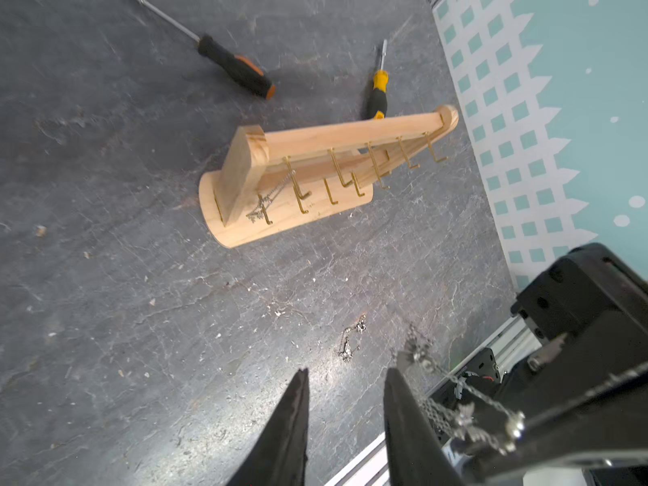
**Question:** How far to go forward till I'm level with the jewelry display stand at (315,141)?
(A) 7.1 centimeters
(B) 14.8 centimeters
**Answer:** B

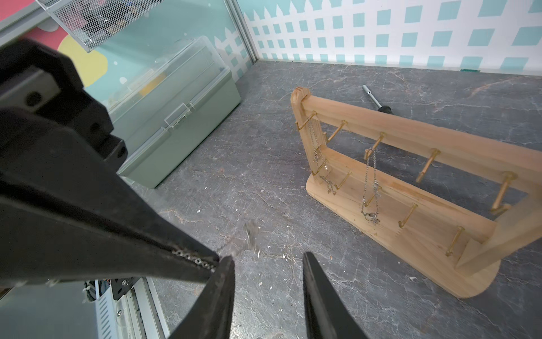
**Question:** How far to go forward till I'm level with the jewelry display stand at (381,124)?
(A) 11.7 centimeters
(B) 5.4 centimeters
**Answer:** A

